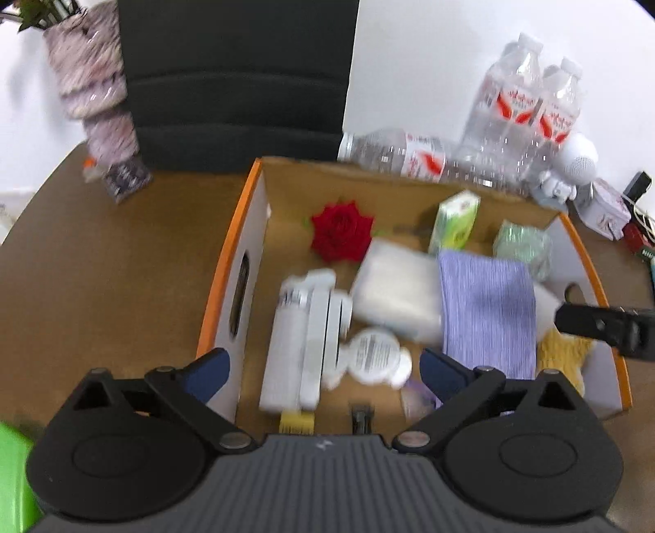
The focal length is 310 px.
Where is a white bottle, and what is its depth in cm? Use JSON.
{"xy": [286, 348], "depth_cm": 20.0}
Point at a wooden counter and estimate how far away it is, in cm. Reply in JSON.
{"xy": [123, 266], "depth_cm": 25.6}
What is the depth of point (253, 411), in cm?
19.8
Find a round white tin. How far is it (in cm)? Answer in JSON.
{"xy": [374, 354], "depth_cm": 21.4}
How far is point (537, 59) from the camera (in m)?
0.25
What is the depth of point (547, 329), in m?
0.20
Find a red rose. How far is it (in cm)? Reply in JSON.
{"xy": [342, 235], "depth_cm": 25.7}
